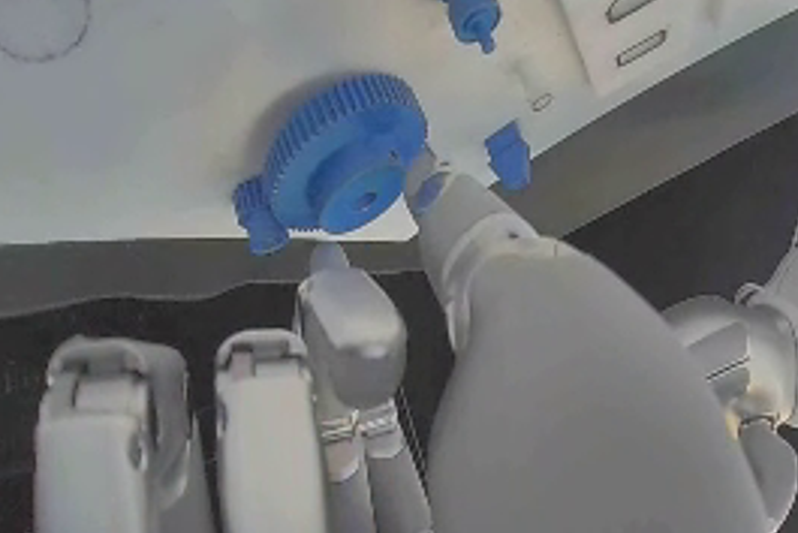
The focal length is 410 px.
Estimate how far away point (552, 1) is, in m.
0.124
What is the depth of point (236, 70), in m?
0.099
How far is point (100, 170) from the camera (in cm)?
10.0
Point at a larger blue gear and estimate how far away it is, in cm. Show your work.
Pixel: (341, 158)
Endpoints: (267, 195), (423, 117)
Apparent size = √((423 - 267)² + (195 - 117)²) = 174 px
Actual size ≈ 5.9 cm
Distance from the camera = focal length × actual size / apparent size = 410 × 5.9 / 174 = 13.9 cm
